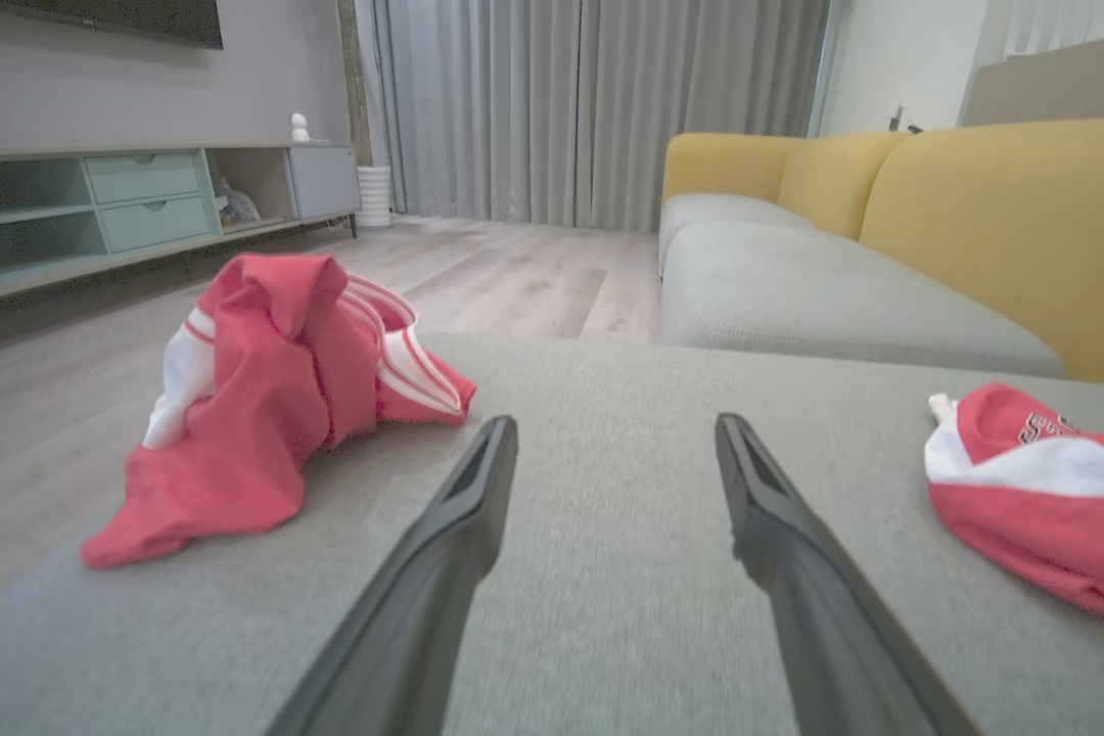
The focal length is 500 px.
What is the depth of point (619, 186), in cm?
360.3
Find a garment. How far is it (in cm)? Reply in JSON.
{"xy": [297, 361], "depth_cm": 23.5}
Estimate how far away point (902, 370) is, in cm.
46.8
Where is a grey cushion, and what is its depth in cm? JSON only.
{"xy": [774, 289], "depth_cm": 81.8}
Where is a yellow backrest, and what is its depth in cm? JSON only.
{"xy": [1088, 221], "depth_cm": 74.7}
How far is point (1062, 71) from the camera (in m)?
1.19
